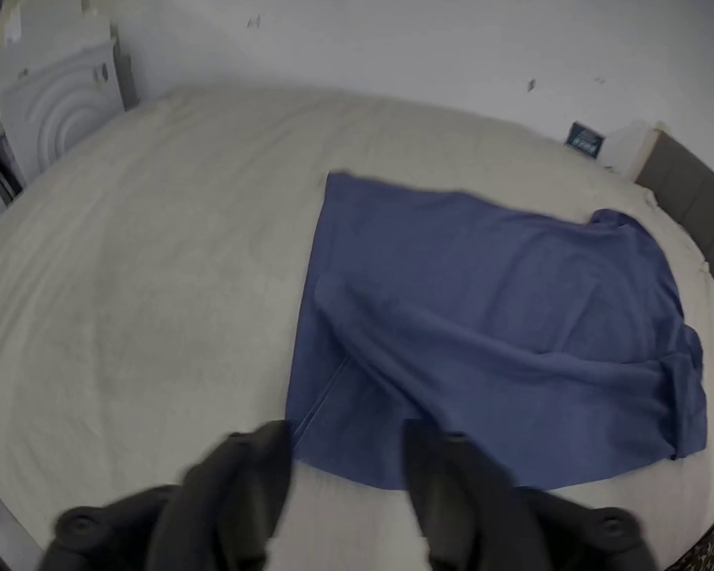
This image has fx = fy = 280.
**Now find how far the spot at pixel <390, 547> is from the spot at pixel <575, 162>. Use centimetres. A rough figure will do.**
101cm

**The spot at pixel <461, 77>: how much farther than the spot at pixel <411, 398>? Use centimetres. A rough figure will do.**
58cm

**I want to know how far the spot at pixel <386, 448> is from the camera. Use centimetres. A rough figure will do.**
15cm

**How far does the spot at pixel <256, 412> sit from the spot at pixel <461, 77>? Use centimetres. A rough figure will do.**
108cm

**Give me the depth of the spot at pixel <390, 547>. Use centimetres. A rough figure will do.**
12cm

